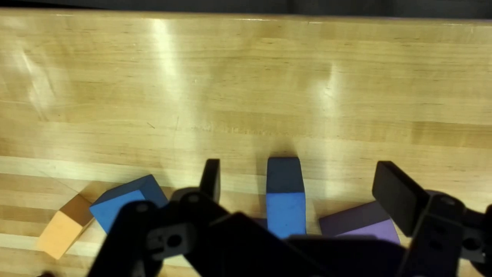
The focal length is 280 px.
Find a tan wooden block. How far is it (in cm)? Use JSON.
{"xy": [72, 218], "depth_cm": 36.4}
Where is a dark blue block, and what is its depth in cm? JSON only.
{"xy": [286, 195], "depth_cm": 26.4}
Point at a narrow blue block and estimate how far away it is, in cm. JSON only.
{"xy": [140, 189], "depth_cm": 33.4}
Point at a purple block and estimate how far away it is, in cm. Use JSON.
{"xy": [364, 220], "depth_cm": 32.1}
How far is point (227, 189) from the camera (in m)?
0.358
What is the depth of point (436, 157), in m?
0.314
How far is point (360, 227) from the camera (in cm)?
31.6
